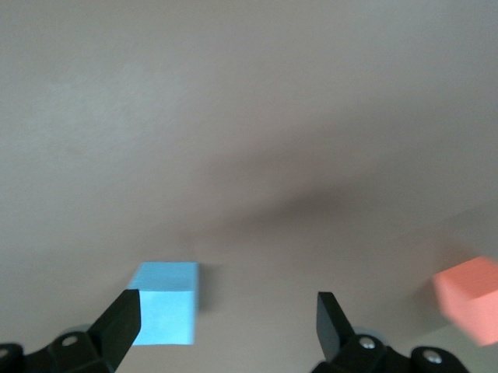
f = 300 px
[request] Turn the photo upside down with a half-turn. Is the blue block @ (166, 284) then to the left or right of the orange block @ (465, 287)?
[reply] right
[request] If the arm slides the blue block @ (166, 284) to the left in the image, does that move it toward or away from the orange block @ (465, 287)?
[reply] away from
